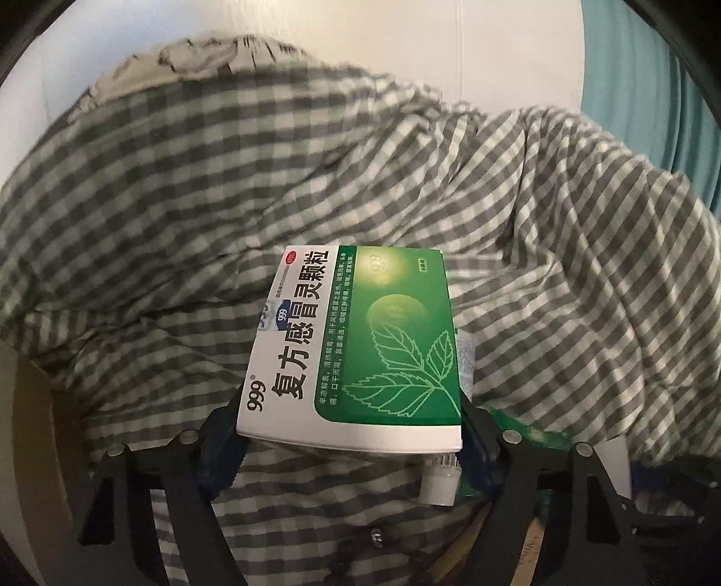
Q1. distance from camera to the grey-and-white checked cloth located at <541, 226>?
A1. 18.4 cm

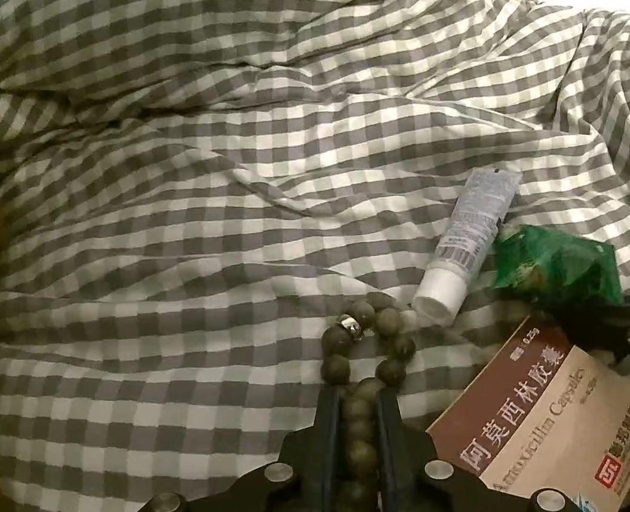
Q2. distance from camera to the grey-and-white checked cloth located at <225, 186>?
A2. 19.9 cm

